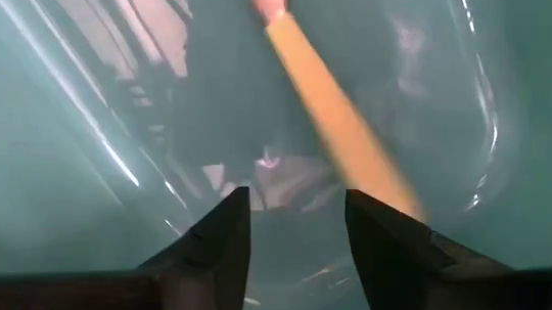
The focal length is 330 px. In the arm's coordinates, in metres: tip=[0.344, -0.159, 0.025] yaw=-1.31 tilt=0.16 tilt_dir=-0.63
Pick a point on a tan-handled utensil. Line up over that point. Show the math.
Tan-handled utensil: pixel (335, 114)
Where the gripper would land: (294, 174)
Offset right in the image ≈ 0.016 m
Offset up in the image ≈ 0.024 m
Image right, in the arm's axes = (cos(yaw), sin(yaw)) = (cos(-1.31), sin(-1.31)) = (0.258, -0.966)
Image up, in the arm's axes = (-sin(yaw), cos(yaw)) = (0.966, 0.258)
Move = offset right × image right + offset up × image up = 0.016 × (0.258, -0.966) + 0.024 × (0.966, 0.258) = (0.027, -0.009) m
Target = tip + move = (0.344, -0.159) + (0.027, -0.009) = (0.371, -0.168) m
Length of the move = √(0.027² + (-0.009)²) = 0.028 m
Lined up before the move (within 0.02 m)? 0.028 ≥ 0.02, so no
